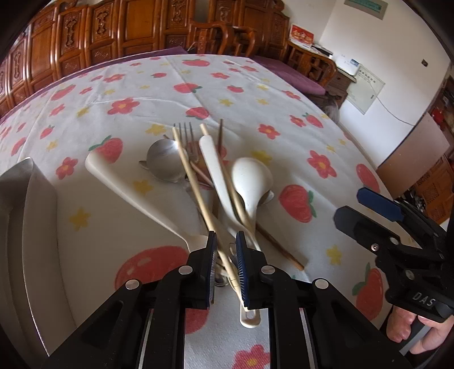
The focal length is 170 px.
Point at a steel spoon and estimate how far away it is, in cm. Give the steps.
Position in the image: (163, 160)
Edges: (154, 177), (178, 150)
Size in the image = √((178 − 154)² + (177 − 150)²) = 36 px
Physical size ≈ 3.7 cm
Distance from the camera = focal length × physical size / size in the image = 170 × 3.7 / 36 = 17.5 cm
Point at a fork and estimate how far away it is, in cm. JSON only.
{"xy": [186, 133], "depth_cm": 21.0}
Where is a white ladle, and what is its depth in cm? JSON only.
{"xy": [251, 181], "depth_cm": 16.2}
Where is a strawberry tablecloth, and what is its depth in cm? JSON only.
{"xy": [255, 94], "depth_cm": 32.3}
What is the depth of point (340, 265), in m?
0.157
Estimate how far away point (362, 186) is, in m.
0.246
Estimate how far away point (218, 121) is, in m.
0.239
